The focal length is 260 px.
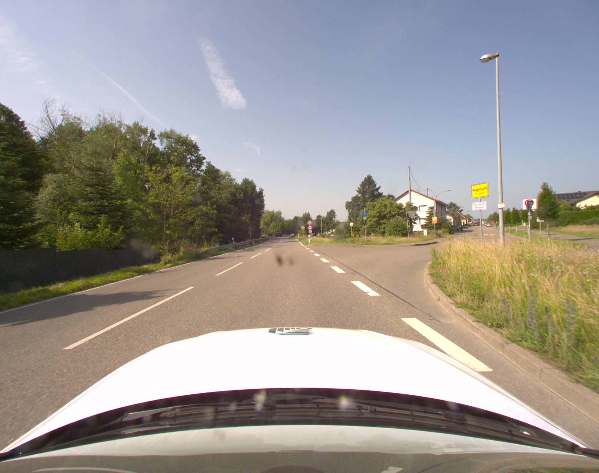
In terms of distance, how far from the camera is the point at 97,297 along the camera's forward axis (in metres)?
6.67

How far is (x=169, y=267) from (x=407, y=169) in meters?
35.3

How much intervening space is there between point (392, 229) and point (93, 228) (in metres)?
28.9

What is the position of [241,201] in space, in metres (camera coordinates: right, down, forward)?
(-14.35, -8.50, 63.70)

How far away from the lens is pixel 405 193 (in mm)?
59344

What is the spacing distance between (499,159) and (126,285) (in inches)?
590

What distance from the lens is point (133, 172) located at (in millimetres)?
20560

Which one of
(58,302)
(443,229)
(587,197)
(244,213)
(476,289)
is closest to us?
(476,289)

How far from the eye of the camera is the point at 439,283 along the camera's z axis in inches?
229

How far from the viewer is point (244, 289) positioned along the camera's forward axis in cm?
669

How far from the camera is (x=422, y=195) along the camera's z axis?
57427 mm

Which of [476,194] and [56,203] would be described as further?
[56,203]

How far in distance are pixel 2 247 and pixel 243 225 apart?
4505 centimetres

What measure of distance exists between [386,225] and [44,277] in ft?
107

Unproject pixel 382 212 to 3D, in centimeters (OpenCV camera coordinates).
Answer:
(1092, -324, 3573)

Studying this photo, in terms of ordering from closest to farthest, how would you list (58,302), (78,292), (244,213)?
(58,302) → (78,292) → (244,213)

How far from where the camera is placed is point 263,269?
33.8ft

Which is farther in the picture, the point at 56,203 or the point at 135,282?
the point at 56,203

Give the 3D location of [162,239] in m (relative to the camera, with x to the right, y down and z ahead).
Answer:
(-13.66, 0.26, 25.59)

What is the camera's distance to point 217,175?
4993cm

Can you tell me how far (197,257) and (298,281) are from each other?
11.2 metres

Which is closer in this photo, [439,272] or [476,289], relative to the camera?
[476,289]

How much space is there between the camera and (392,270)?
862cm
